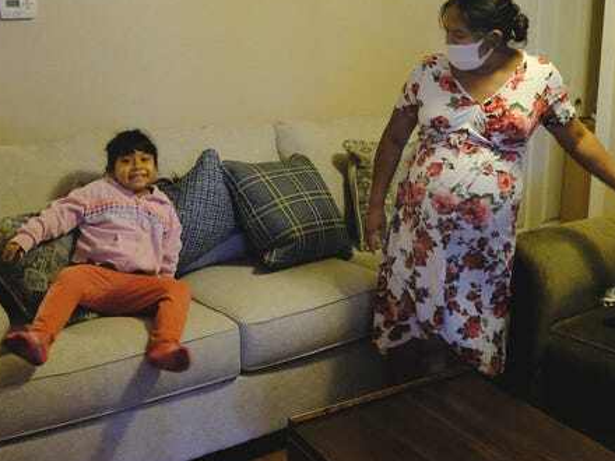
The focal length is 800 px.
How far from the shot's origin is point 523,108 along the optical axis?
6.82ft

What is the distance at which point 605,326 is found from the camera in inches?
85.3

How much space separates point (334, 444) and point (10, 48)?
74.3 inches

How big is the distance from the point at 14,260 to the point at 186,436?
660 millimetres

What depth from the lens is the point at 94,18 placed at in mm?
2916

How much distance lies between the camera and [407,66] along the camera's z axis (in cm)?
374

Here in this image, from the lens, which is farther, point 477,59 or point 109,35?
point 109,35

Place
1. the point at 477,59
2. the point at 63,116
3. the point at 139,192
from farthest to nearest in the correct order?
1. the point at 63,116
2. the point at 139,192
3. the point at 477,59

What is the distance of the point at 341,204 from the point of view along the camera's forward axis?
2.94 metres

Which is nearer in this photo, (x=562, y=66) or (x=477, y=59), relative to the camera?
(x=477, y=59)

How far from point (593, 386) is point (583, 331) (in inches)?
6.2

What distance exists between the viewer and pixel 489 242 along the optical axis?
2111 mm

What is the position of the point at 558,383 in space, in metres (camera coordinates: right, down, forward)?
(0.70, 0.43, 2.19)

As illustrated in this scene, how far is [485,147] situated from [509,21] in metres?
0.33

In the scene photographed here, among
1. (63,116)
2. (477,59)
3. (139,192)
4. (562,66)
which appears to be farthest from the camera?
(562,66)

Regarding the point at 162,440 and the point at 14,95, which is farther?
the point at 14,95

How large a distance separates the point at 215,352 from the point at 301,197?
70 cm

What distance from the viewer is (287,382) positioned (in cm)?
235

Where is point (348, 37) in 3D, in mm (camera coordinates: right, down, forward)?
(182, -852, 3509)

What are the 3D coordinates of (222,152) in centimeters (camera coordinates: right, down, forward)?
(-29, -27, 281)

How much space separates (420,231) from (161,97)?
1391 millimetres

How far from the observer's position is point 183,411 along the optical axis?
2184 mm

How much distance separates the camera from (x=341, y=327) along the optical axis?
94.0 inches
